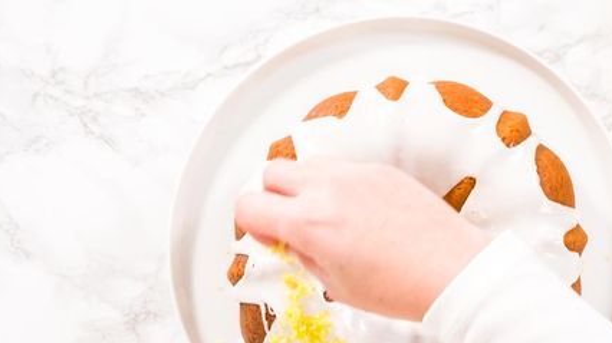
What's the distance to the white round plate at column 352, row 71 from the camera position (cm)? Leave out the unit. 96.3
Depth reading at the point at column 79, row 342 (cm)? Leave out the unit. 99.9
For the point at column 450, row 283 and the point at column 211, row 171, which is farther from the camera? point at column 211, row 171
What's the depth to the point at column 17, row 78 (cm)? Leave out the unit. 100.0
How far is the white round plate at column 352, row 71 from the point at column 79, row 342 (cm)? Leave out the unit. 28.5
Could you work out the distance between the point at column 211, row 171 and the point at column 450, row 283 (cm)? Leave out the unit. 27.8
